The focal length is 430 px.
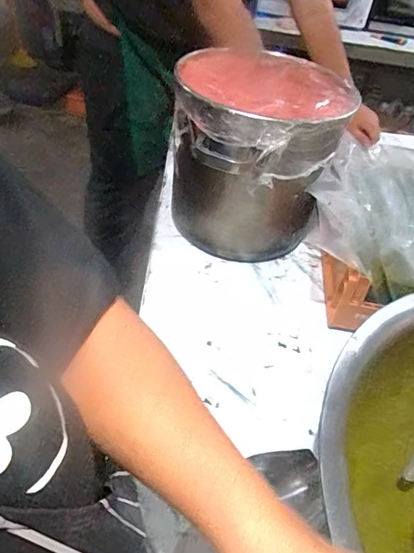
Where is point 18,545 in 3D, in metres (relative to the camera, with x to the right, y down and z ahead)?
(-0.064, 0.091, 0.152)

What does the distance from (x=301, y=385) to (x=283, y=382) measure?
2.6 centimetres

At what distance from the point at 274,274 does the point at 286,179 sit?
0.19 m

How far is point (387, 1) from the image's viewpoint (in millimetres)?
2077

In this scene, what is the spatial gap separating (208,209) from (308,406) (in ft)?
1.25

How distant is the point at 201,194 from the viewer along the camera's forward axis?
780 millimetres

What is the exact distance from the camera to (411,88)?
88.35 inches

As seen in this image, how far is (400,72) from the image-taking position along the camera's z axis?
2132 mm

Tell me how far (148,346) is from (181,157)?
522 millimetres

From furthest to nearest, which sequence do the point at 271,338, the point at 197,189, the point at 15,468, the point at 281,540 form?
the point at 197,189 > the point at 271,338 > the point at 281,540 > the point at 15,468

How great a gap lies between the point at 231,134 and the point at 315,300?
319mm

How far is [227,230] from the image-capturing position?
81.2 centimetres

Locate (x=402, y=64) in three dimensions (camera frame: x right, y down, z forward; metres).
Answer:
(0.987, -1.065, 2.102)

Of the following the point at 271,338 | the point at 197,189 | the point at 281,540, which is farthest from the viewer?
the point at 197,189

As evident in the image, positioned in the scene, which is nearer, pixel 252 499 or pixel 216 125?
pixel 252 499

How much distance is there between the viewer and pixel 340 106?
24.53 inches

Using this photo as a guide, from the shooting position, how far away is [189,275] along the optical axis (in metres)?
0.78

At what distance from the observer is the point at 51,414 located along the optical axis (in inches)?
6.90

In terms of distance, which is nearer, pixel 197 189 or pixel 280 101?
pixel 280 101

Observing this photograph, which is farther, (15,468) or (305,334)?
(305,334)

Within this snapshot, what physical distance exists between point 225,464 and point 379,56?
7.739 feet

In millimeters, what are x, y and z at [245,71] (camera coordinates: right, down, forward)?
(64, -337, 685)

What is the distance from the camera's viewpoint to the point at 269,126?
1.918 ft
